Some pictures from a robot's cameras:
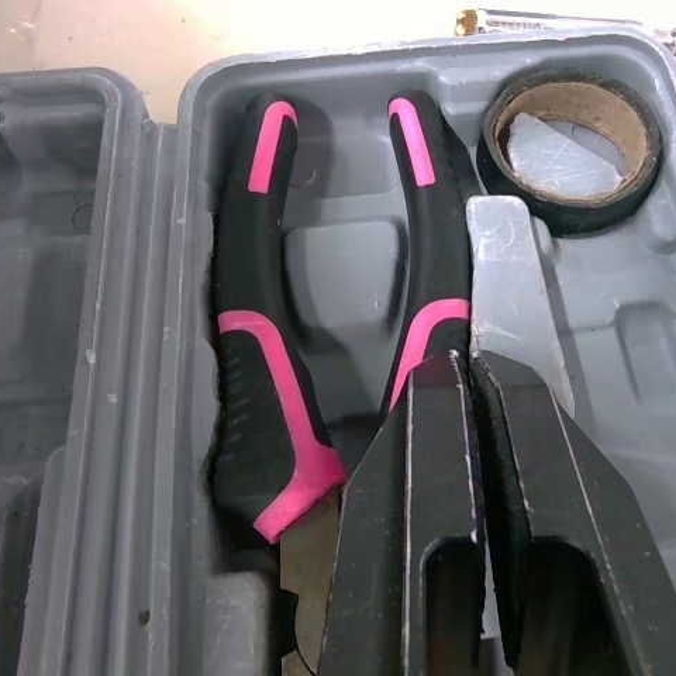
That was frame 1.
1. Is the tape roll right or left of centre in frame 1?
right
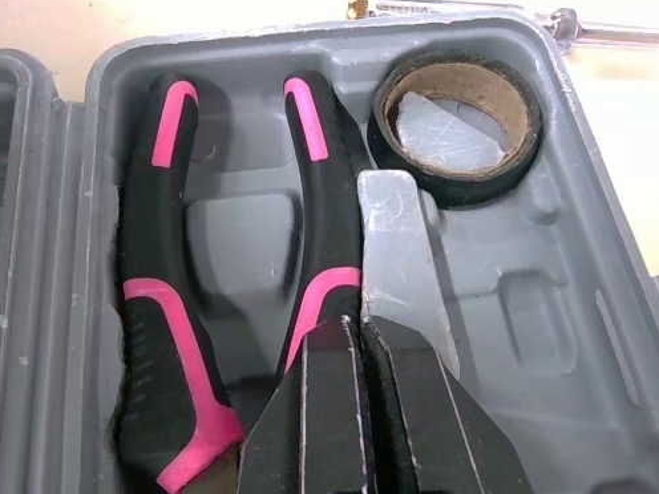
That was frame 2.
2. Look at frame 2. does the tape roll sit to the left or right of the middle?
right
